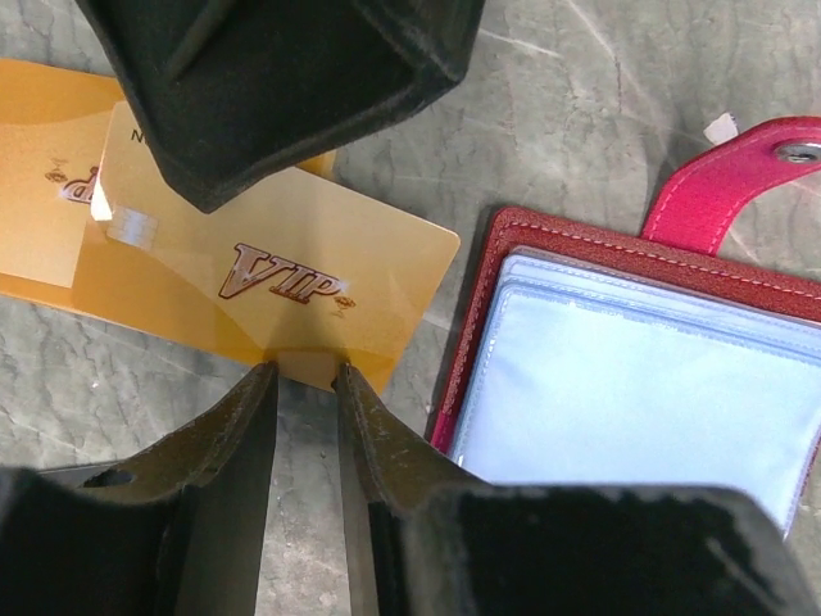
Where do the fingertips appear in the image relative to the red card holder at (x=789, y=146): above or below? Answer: The fingertips appear below the red card holder at (x=789, y=146) in the image.
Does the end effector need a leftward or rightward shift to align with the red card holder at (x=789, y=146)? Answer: My answer: right.
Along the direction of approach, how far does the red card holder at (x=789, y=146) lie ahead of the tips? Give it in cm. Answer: 1.8 cm or so.
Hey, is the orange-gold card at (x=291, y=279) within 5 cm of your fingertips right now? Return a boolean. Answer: True
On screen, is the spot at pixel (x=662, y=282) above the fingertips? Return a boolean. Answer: True.
